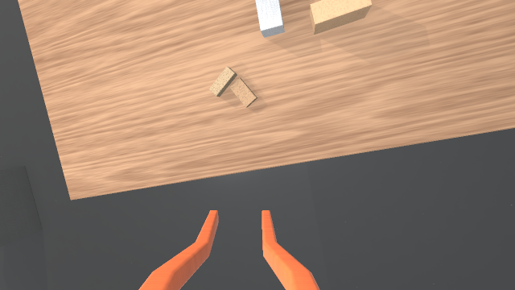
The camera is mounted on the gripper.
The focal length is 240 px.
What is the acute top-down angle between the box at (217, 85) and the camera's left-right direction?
48 deg

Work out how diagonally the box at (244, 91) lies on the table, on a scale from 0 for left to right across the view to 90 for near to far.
49 deg

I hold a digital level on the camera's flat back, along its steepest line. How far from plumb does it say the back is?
77 deg

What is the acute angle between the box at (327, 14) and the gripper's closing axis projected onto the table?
15 deg

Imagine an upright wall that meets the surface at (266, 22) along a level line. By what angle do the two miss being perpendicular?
0 deg

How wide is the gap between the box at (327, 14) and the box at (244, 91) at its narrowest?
150 mm

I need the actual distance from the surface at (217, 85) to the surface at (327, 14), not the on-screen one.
222 mm

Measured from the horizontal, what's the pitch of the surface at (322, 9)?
0 deg

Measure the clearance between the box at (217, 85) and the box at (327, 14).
157 mm

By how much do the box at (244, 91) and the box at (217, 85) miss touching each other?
6 mm

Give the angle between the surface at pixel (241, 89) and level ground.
0 deg

